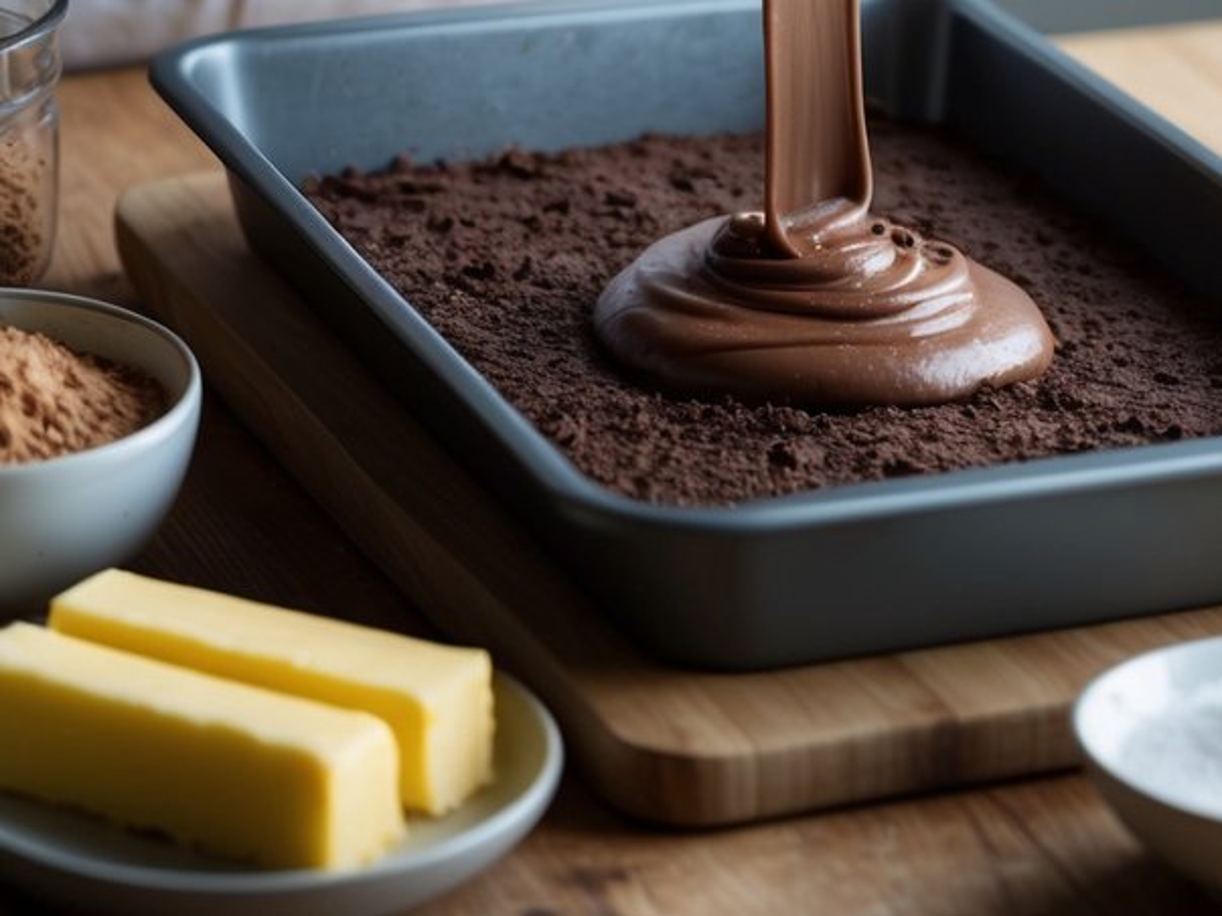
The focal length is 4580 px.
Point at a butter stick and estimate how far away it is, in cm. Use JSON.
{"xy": [309, 665], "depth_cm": 89.7}
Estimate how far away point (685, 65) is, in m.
1.27
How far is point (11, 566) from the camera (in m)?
0.95
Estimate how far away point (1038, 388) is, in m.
1.06
